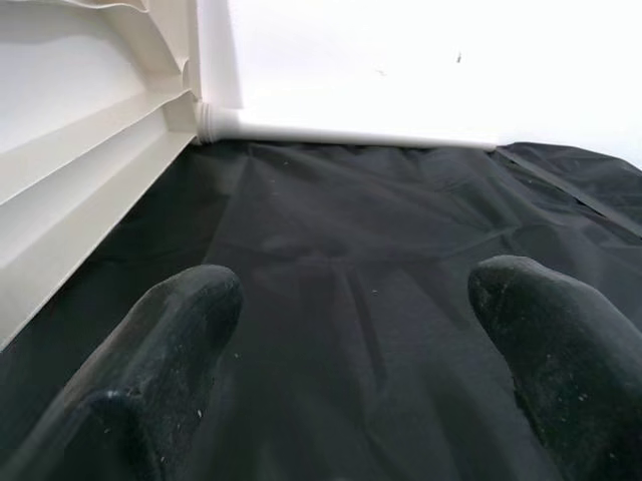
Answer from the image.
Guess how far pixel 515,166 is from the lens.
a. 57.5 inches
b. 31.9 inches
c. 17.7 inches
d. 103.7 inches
c. 17.7 inches
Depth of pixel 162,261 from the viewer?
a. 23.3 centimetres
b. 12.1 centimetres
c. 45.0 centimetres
a. 23.3 centimetres
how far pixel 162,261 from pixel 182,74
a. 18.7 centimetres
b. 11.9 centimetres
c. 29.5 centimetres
c. 29.5 centimetres
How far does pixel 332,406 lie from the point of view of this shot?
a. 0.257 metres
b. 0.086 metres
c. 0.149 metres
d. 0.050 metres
c. 0.149 metres
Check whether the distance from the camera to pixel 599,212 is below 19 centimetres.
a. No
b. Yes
a. No
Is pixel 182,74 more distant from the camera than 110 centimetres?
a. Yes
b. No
b. No
